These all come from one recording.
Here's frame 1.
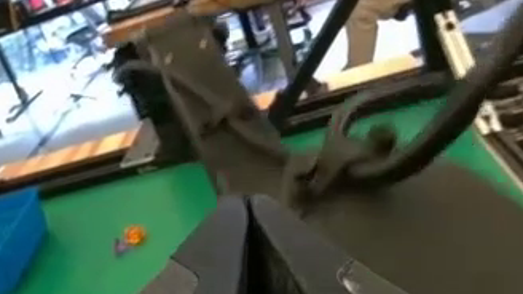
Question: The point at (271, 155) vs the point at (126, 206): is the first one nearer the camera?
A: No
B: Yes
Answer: B

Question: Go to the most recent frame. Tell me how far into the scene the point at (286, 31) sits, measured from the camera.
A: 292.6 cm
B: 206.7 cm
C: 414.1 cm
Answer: B

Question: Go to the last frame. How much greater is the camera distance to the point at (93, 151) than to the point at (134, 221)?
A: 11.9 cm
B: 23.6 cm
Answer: B

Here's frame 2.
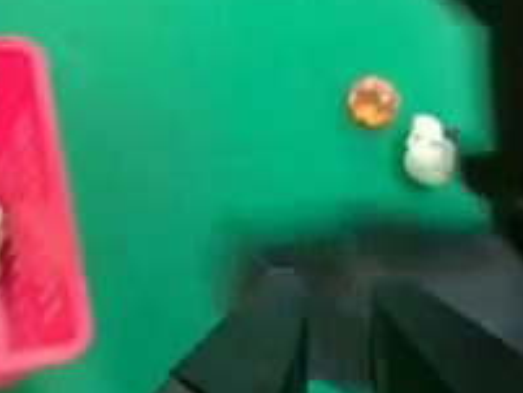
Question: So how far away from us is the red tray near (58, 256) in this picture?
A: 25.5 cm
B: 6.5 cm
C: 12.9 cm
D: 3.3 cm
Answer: A

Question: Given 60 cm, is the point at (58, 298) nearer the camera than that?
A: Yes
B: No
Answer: A

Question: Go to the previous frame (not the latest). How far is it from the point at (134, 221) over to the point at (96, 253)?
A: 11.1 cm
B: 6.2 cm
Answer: B

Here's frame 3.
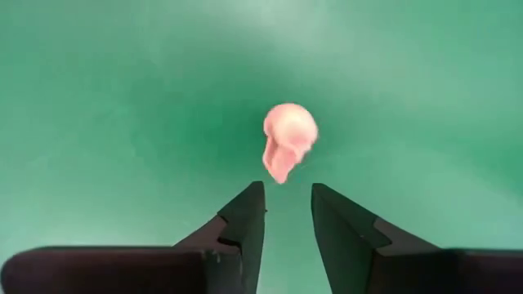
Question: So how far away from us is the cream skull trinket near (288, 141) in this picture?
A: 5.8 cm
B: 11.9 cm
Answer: B

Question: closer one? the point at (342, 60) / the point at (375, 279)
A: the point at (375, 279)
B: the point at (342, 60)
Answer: A

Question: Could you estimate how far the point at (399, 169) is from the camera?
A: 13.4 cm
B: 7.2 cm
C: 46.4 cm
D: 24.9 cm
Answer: A

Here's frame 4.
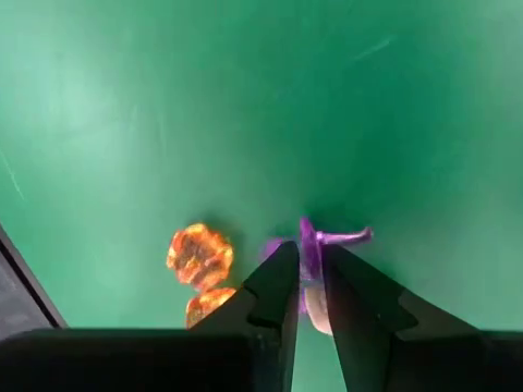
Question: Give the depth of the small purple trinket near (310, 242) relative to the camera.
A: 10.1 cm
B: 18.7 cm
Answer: A

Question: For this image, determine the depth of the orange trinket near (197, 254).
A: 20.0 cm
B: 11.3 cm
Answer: B

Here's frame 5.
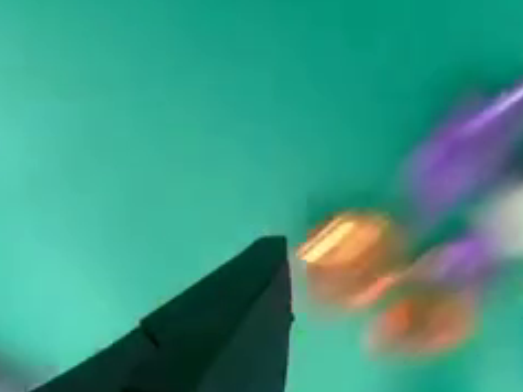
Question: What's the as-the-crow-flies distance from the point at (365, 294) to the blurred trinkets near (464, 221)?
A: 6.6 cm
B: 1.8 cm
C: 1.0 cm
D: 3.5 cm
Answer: D

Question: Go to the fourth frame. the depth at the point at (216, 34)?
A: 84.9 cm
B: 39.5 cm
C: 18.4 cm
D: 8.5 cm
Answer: D

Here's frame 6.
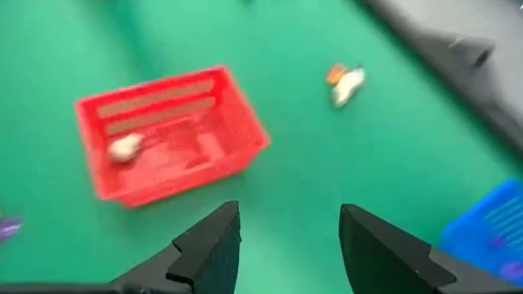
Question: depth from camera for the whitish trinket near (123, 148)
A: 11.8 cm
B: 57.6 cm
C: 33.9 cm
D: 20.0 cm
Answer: C

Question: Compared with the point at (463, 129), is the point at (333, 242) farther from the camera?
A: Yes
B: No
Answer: B

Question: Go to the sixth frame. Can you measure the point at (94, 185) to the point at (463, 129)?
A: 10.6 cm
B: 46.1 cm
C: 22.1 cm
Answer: B

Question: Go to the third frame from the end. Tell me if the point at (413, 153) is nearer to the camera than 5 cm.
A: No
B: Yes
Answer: A

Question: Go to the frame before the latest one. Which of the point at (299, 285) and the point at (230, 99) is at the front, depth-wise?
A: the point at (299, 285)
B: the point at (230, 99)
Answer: B

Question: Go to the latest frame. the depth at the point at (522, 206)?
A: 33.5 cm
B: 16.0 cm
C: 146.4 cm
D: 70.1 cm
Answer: A

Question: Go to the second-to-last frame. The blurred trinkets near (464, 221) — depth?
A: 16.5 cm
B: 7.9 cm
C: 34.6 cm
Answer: A

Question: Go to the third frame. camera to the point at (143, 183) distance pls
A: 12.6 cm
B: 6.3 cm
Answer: A

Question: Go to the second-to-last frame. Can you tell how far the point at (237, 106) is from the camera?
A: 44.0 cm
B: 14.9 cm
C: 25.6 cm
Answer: B

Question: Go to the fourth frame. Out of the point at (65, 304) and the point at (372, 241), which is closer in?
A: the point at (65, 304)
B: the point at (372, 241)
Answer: B

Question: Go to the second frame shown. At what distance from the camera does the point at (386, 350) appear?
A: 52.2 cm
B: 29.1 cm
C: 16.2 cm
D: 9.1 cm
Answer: D

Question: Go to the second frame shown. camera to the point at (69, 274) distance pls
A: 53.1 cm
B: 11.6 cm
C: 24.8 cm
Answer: C

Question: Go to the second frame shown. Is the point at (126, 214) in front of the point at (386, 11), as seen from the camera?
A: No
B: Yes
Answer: B

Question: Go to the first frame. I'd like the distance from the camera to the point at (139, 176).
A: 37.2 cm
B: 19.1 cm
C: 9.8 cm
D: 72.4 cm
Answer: D

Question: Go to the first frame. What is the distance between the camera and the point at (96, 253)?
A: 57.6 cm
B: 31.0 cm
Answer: A

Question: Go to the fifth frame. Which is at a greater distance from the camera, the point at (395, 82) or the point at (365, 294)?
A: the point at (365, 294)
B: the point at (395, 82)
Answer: A

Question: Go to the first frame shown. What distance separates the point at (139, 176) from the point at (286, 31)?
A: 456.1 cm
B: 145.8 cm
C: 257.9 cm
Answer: B

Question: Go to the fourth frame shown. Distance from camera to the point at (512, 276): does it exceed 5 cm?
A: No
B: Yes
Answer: B

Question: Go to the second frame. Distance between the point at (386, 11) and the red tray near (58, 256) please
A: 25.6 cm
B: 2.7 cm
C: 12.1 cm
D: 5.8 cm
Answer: A

